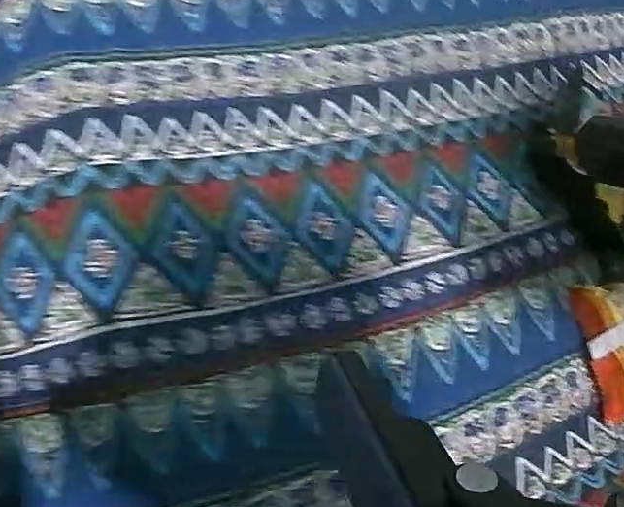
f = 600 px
Answer this for the image: the patterned cloth at <242, 168> closer to the camera than the spot at <147, 497>?
No

the depth at the spot at <206, 154>?
~26.9 cm

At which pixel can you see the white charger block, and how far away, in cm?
This photo doesn't show any white charger block.

